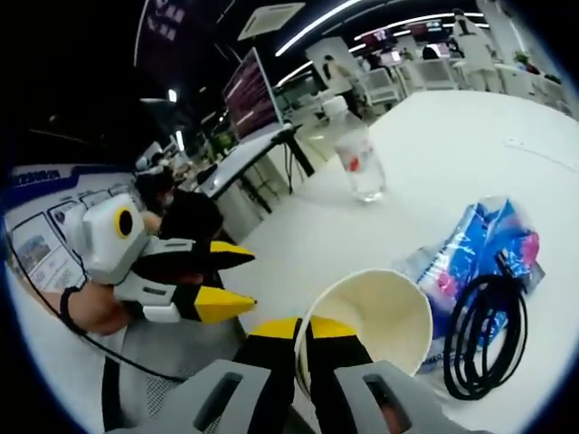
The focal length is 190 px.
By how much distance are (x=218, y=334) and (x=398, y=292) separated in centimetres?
26.9

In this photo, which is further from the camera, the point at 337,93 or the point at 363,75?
the point at 337,93

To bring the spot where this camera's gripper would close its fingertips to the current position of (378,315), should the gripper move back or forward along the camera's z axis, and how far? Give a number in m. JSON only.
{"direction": "back", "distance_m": 0.018}

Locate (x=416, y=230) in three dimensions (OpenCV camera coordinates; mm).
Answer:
(160, 6, 222)

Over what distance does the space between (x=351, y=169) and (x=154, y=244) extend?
0.287 metres

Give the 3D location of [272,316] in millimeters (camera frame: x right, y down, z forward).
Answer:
(-35, 128, 248)

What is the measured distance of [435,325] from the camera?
123 mm

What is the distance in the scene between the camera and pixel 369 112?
272.1 cm

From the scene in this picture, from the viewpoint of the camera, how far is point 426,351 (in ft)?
0.250

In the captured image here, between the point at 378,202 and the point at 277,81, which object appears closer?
the point at 378,202

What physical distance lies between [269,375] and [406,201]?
29.6 centimetres

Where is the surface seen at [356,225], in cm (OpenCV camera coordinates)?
(9.2, 0.0, 29.0)

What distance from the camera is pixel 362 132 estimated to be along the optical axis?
0.238m

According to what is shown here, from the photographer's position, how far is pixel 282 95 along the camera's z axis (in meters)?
3.832

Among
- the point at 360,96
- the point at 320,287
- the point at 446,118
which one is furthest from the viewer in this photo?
the point at 360,96

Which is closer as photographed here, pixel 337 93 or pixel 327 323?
pixel 327 323

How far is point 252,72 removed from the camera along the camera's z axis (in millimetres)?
369

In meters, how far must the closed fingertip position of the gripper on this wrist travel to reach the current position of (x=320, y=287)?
0.121

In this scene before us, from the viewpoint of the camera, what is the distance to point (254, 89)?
0.406 m

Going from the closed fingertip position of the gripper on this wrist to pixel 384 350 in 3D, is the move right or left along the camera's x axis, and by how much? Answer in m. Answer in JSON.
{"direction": "right", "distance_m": 0.048}

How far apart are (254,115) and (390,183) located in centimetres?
41.8

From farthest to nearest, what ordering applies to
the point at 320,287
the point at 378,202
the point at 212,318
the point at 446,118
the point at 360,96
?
the point at 360,96, the point at 446,118, the point at 378,202, the point at 320,287, the point at 212,318

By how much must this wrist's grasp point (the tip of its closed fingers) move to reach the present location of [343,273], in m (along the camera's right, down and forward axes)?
(0.048, 0.008, 0.114)

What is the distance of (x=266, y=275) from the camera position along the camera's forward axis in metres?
0.318

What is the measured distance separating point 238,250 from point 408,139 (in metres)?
0.463

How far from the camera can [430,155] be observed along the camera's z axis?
1.004 feet

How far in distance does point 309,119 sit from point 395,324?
174.81 inches
